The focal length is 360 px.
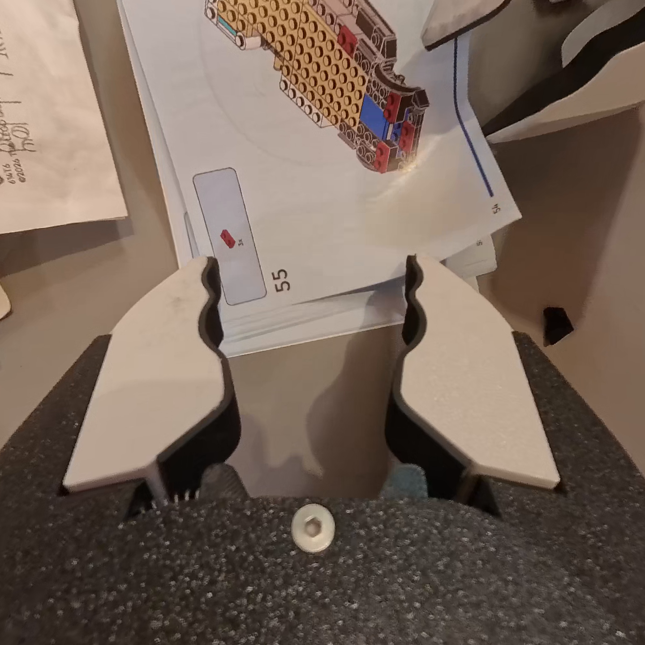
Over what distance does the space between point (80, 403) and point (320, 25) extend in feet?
0.461

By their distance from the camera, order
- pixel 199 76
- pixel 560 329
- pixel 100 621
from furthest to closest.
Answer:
pixel 560 329
pixel 199 76
pixel 100 621

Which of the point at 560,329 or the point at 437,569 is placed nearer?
the point at 437,569

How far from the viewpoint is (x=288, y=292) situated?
0.151 meters

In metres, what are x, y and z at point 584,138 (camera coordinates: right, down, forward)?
(0.131, -0.093, 0.173)

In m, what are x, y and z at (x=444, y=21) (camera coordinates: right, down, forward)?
(0.038, -0.095, 0.104)

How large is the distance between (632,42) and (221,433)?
0.159 m

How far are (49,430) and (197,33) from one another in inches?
5.08

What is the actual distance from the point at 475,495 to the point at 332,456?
96 millimetres

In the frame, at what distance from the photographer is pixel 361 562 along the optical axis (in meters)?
0.050

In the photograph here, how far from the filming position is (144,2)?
0.108 m

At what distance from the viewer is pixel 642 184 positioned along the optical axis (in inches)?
7.00

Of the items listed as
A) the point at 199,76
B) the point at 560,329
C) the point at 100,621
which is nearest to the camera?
the point at 100,621

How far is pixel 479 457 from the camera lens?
6.6 cm

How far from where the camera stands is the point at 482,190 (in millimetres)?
155

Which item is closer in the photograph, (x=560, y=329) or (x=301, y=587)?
(x=301, y=587)

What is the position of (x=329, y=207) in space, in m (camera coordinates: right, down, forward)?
(0.003, -0.049, 0.147)

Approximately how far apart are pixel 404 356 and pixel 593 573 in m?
0.044

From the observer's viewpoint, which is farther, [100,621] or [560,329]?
[560,329]

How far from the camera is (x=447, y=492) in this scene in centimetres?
7.2

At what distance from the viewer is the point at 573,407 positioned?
0.074m

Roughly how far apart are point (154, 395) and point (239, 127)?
104mm

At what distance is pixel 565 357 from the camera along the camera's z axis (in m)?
0.172
